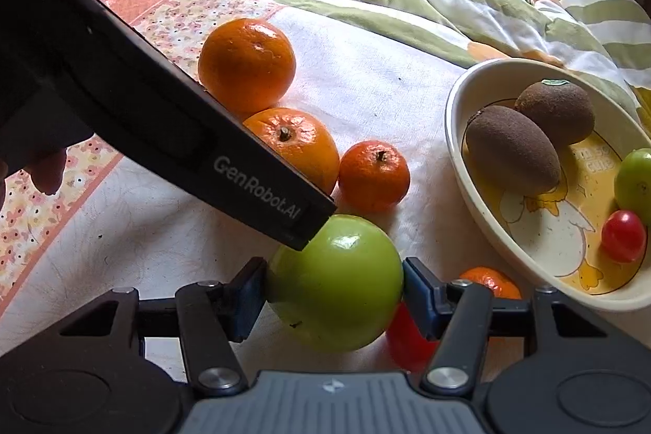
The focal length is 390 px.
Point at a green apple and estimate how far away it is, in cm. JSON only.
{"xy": [336, 291], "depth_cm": 11.6}
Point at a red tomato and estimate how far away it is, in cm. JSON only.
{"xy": [623, 232], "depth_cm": 18.9}
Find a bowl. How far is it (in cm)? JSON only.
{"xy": [547, 234], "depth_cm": 21.0}
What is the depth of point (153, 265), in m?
0.18
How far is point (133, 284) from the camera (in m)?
0.17
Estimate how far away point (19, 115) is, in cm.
7.1
